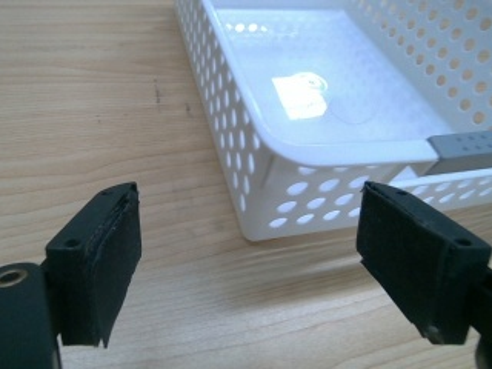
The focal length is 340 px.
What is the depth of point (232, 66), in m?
0.143
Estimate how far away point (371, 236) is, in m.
0.092
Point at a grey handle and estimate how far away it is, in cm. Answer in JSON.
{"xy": [488, 149], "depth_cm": 12.3}
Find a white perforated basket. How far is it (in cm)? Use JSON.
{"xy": [360, 89], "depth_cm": 28.4}
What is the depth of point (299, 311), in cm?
16.4
